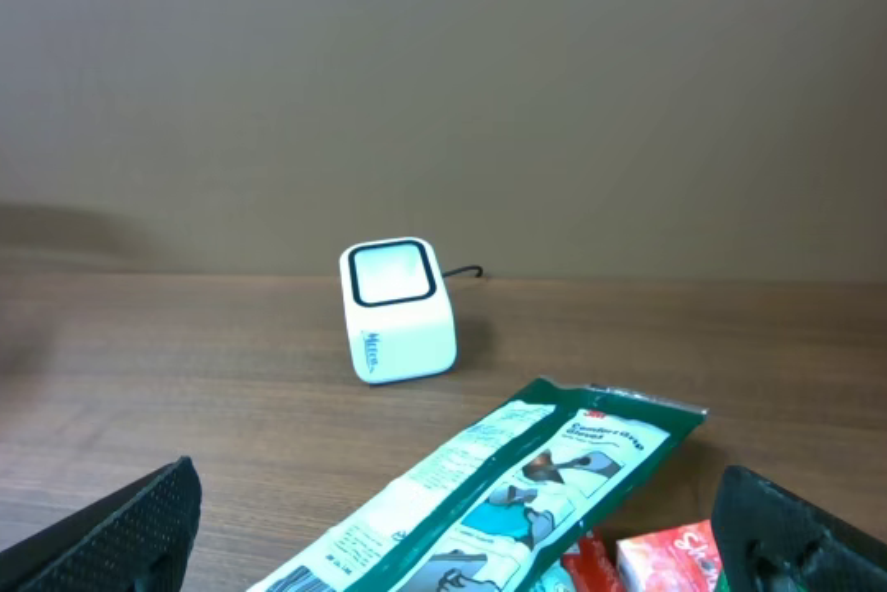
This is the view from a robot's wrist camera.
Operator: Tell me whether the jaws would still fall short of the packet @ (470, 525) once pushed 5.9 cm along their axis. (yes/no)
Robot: Yes.
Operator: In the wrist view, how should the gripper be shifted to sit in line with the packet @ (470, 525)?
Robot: Right by 0.6 cm and down by 14.9 cm.
